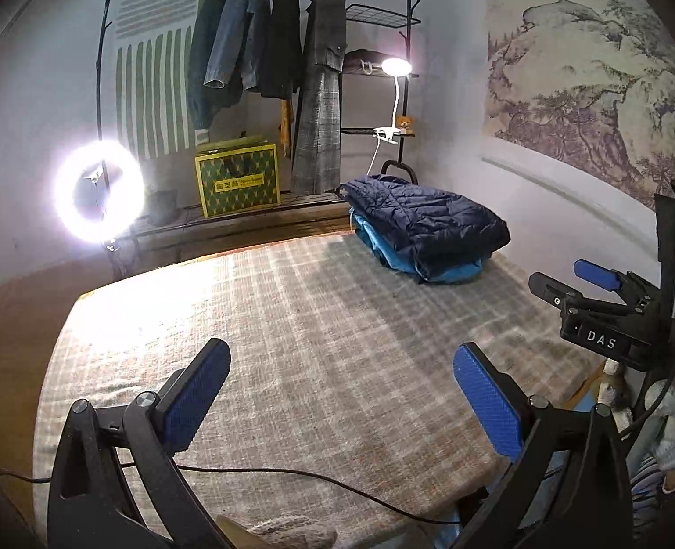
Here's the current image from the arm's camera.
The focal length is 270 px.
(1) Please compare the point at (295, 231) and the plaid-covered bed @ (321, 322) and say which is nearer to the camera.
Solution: the plaid-covered bed @ (321, 322)
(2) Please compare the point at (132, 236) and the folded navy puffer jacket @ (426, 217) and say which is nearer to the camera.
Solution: the folded navy puffer jacket @ (426, 217)
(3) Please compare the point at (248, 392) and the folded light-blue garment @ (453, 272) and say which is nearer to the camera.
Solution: the point at (248, 392)
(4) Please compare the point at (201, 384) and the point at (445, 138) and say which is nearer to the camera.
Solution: the point at (201, 384)
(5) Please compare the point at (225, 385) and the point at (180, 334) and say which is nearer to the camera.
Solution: the point at (225, 385)
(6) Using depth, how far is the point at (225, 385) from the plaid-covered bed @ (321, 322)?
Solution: approximately 186 millimetres
